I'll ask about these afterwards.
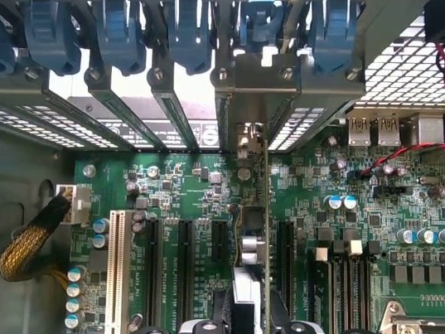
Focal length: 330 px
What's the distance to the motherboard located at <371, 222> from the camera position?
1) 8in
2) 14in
1
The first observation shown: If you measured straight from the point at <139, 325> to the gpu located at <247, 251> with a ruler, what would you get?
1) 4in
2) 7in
1
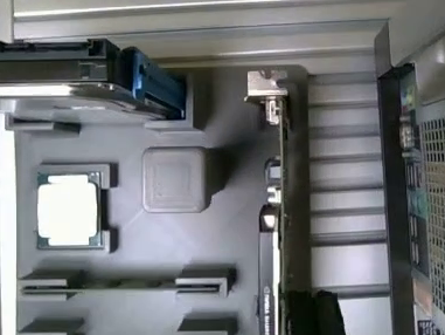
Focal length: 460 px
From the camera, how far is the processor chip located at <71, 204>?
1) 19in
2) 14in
2
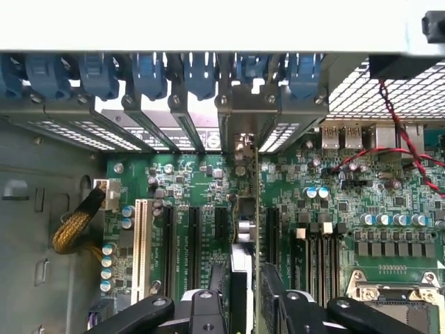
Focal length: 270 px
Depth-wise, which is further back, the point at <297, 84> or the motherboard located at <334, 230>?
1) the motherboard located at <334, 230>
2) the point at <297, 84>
1
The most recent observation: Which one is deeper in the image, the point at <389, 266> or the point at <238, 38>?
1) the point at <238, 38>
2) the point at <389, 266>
2
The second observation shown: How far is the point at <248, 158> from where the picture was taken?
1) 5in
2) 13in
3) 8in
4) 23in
2
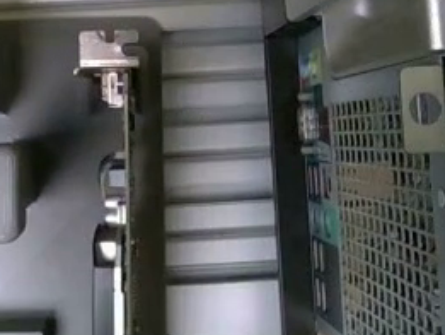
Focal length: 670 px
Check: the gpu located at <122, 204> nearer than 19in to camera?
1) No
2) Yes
2
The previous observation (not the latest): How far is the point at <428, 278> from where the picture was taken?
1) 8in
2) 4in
1
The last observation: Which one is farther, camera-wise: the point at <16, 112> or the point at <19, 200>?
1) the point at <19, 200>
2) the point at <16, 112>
2
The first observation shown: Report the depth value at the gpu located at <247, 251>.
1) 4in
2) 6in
2
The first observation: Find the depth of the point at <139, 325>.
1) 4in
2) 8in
2
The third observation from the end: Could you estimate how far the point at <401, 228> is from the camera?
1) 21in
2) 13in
2
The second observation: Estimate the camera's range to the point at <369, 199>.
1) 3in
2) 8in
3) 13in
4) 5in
3
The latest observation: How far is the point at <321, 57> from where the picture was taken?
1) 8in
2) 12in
2
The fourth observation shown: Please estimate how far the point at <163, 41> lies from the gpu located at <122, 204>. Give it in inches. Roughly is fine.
4in
